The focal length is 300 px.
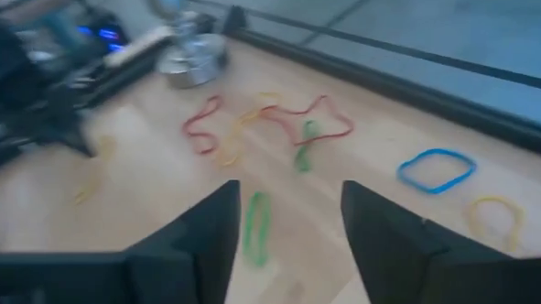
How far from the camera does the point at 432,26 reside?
1.76m

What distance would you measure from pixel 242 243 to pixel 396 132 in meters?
0.21

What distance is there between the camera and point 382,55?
165.8 centimetres

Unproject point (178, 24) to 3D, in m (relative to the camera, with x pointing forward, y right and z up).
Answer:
(0.513, -0.159, 0.222)

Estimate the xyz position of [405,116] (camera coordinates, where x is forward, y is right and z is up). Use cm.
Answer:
(36.2, 16.2, 4.2)

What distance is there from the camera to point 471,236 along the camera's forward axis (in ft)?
0.83

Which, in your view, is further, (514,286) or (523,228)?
(523,228)

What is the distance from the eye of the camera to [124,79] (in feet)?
1.92

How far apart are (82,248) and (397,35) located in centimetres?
191.9

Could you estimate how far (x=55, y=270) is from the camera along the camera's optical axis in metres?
0.03

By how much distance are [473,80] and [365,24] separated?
83.8cm

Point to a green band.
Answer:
[256, 227]

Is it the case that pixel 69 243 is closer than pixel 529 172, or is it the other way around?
pixel 529 172

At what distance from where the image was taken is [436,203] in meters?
0.28

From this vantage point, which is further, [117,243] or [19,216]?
[19,216]

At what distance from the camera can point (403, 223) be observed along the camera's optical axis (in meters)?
0.08

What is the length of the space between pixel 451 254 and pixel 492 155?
0.30 meters

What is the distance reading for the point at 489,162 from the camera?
0.29m
